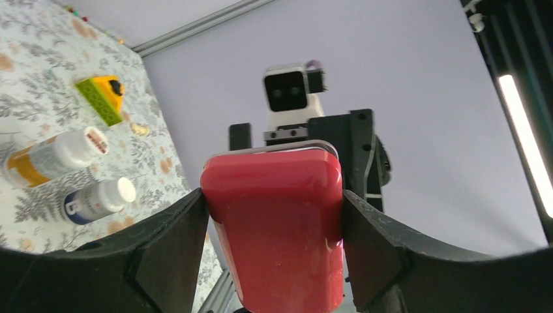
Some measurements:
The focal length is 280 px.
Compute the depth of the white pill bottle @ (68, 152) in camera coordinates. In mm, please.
330mm.
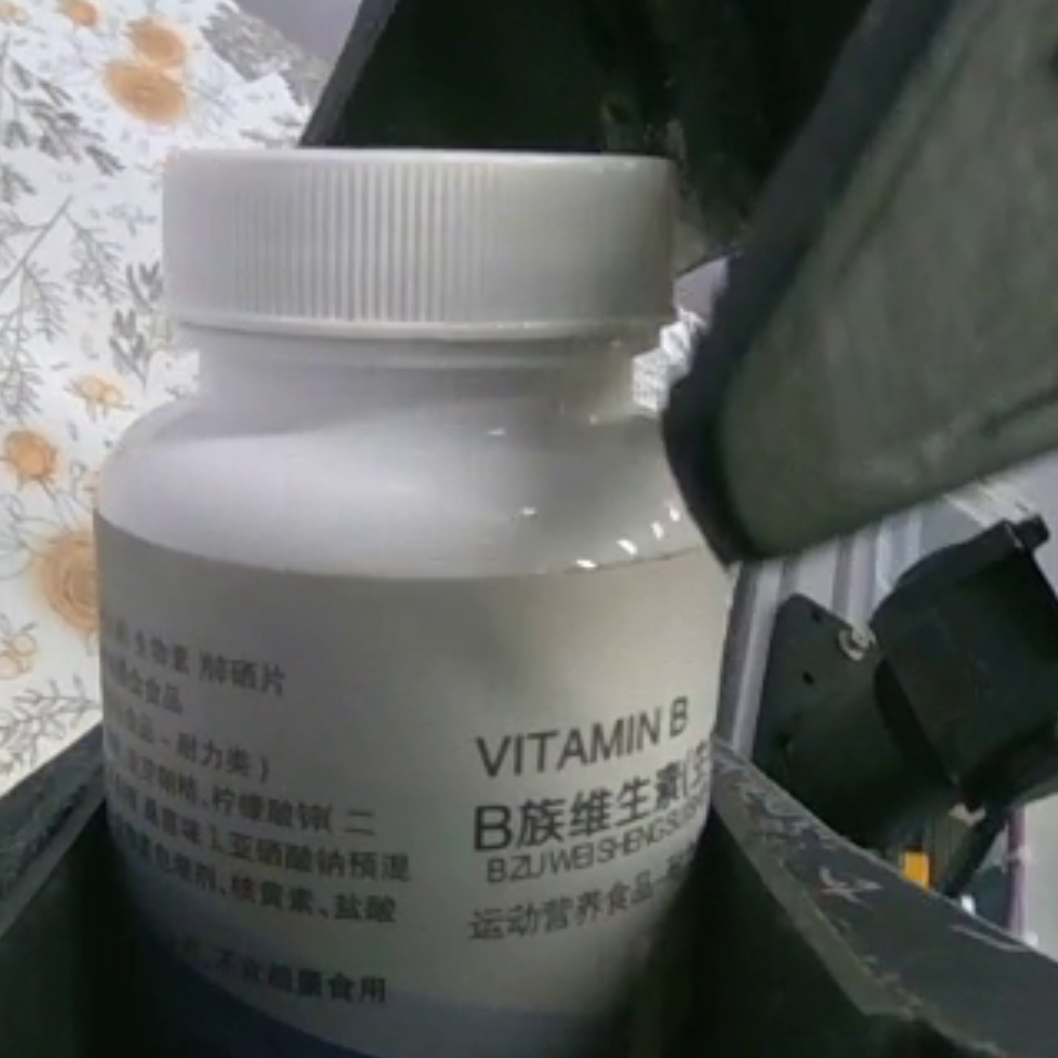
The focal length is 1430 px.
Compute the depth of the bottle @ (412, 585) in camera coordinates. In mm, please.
92mm.
